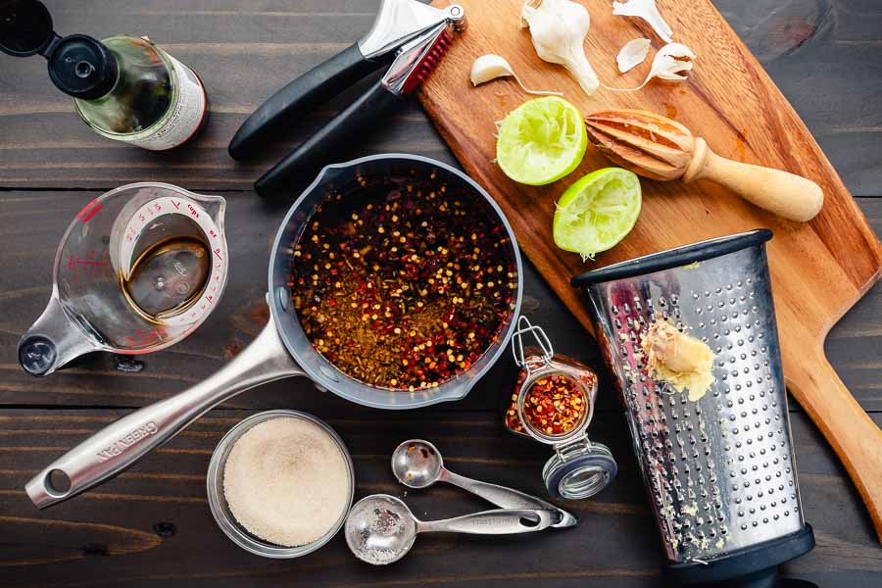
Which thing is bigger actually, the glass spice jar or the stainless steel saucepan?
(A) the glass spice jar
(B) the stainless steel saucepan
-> B
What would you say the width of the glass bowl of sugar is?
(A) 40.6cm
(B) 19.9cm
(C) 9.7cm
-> C
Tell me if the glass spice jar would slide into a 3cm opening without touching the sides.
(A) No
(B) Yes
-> A
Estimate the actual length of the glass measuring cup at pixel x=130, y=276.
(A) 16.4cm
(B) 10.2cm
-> A
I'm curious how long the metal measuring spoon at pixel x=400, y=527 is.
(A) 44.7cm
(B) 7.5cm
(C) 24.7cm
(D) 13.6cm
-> D
